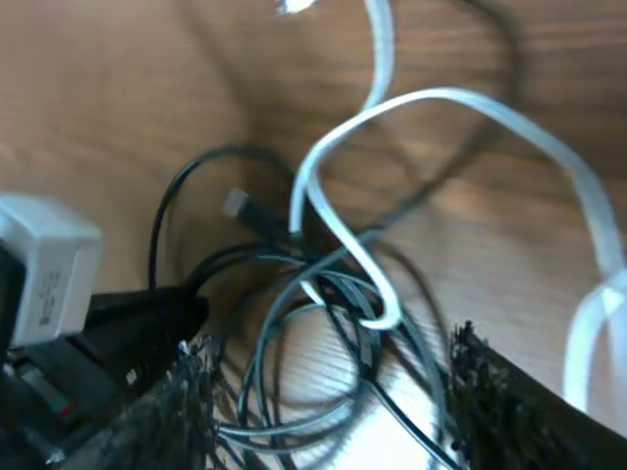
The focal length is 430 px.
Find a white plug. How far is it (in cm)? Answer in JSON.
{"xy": [50, 236], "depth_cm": 12.7}
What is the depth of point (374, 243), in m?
0.206
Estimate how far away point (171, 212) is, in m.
0.270
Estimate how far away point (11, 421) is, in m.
0.145
